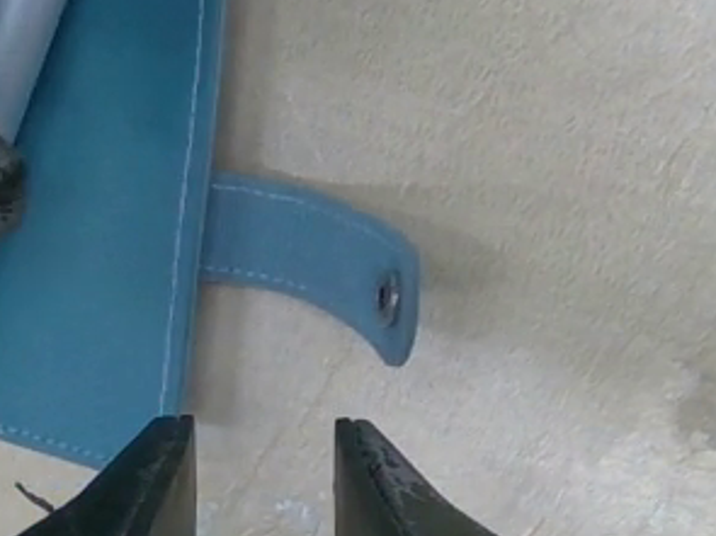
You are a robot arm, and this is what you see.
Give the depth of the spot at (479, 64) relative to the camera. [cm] about 19.2 centimeters
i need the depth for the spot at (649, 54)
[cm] about 18.7 centimeters
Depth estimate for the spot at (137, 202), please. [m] about 0.204 meters
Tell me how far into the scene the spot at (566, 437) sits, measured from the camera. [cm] about 20.9 centimeters
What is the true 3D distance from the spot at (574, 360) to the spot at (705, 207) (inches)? about 1.5 inches
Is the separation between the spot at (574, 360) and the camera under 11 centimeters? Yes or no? no
